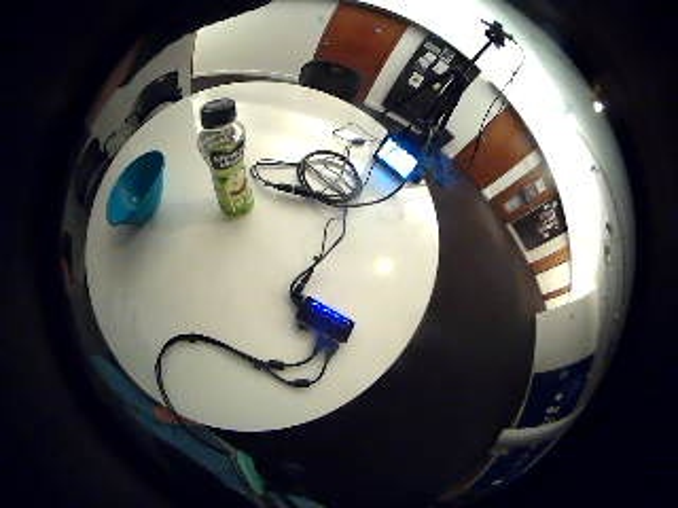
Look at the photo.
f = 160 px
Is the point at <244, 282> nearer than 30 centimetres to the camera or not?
yep
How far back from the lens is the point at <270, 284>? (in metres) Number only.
0.23
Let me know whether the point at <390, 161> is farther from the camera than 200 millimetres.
yep
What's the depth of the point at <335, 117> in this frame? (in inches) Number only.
21
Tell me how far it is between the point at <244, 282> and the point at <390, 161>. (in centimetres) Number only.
49
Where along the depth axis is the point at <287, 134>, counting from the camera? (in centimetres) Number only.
39
